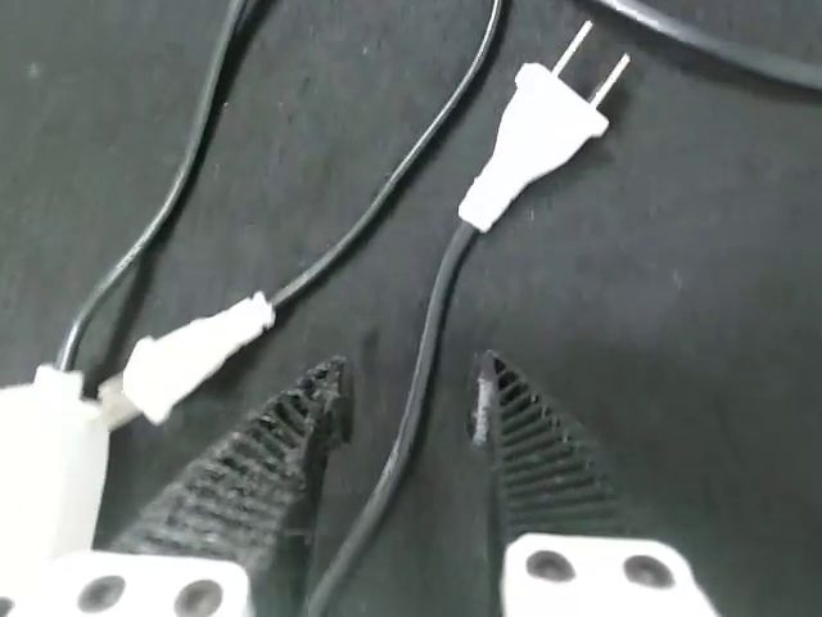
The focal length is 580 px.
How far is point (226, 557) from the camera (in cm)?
8.0
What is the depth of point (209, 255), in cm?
16.5
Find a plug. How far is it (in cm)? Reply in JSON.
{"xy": [546, 122], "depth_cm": 14.2}
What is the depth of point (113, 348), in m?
0.17
